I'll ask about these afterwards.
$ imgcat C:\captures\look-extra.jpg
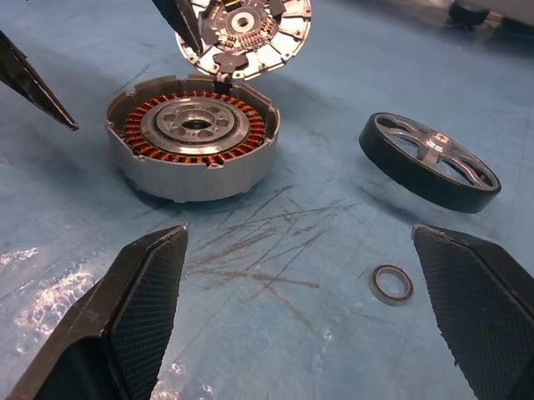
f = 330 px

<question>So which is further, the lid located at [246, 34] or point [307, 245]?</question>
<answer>The lid located at [246, 34].</answer>
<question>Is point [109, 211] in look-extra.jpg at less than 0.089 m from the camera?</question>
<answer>No.</answer>
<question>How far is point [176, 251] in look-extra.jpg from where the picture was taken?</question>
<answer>0.093 m.</answer>
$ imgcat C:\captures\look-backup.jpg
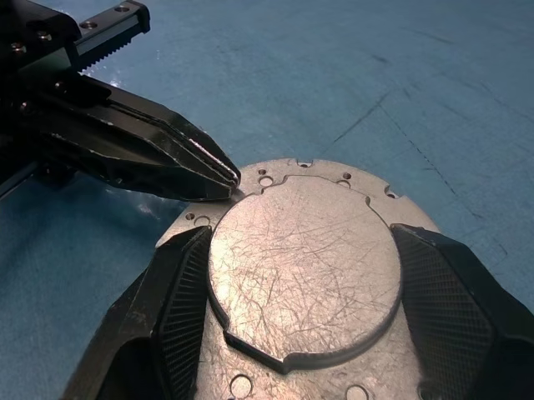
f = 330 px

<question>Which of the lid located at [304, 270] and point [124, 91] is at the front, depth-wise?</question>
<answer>The lid located at [304, 270].</answer>
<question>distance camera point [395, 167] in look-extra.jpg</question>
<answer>0.179 m.</answer>
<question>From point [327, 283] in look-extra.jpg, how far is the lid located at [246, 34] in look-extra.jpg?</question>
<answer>0.175 m.</answer>
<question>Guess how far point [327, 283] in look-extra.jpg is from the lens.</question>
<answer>0.159 m.</answer>
